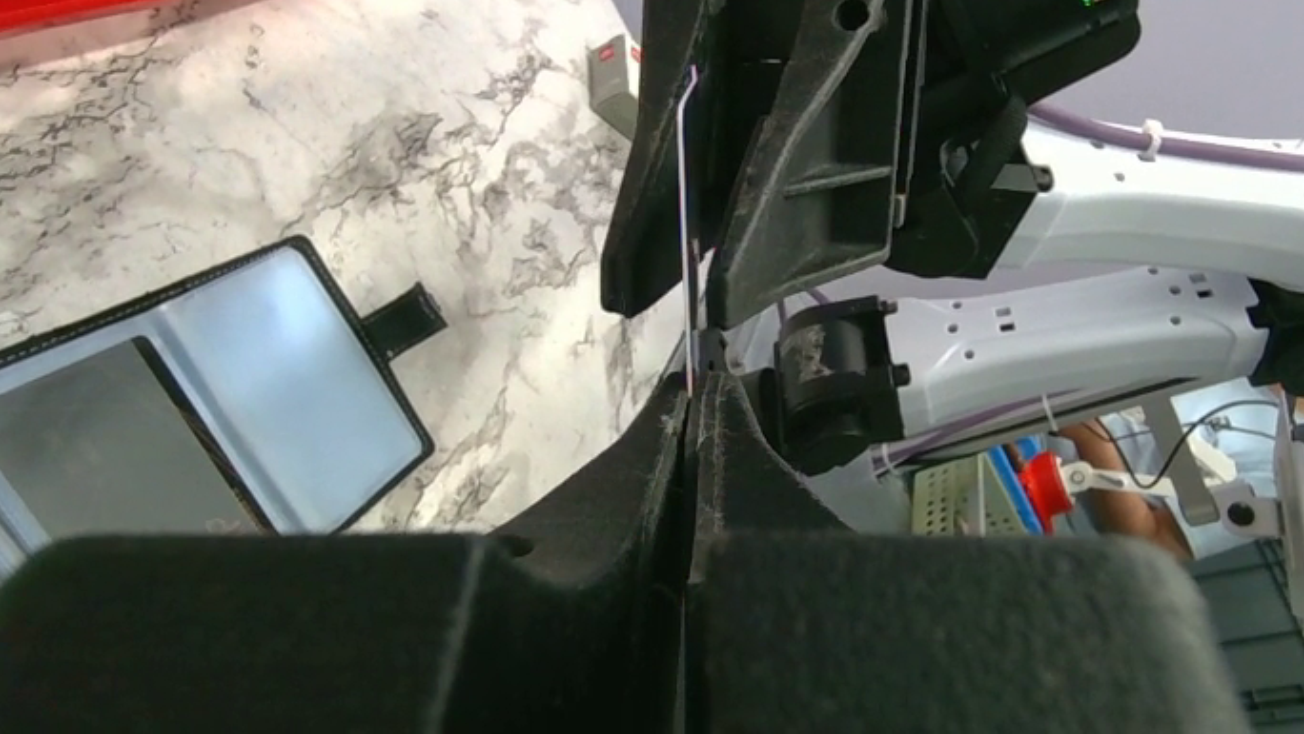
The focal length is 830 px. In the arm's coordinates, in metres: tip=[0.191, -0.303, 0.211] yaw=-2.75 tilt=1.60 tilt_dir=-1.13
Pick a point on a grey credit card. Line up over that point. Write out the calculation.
Grey credit card: at (96, 443)
Spot straight below the gripper: (85, 619)
Offset right in the image ≈ -0.024 m
Offset up in the image ≈ 0.039 m
Image right, in the arm's axes = (cos(yaw), sin(yaw)) = (cos(-2.75), sin(-2.75)) = (-0.924, -0.382)
Image up, in the arm's axes = (-sin(yaw), cos(yaw)) = (0.382, -0.924)
Move = offset right × image right + offset up × image up = -0.024 × (-0.924, -0.382) + 0.039 × (0.382, -0.924) = (0.037, -0.027) m
New position = tip + move = (0.191, -0.303) + (0.037, -0.027) = (0.228, -0.330) m
Distance to move = √(0.037² + (-0.027)²) = 0.046 m
Lined up before the move (within 0.02 m)? 0.046 ≥ 0.02, so no
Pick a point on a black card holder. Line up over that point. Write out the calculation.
Black card holder: at (387, 332)
Spot straight below the gripper: (85, 619)
Offset right in the image ≈ 0.050 m
Offset up in the image ≈ 0.135 m
Image right, in the arm's axes = (cos(yaw), sin(yaw)) = (cos(-2.75), sin(-2.75)) = (-0.924, -0.382)
Image up, in the arm's axes = (-sin(yaw), cos(yaw)) = (0.382, -0.924)
Move = offset right × image right + offset up × image up = 0.050 × (-0.924, -0.382) + 0.135 × (0.382, -0.924) = (0.005, -0.144) m
New position = tip + move = (0.191, -0.303) + (0.005, -0.144) = (0.196, -0.447) m
Distance to move = √(0.005² + (-0.144)²) = 0.144 m
Lined up before the move (within 0.02 m)? 0.144 ≥ 0.02, so no
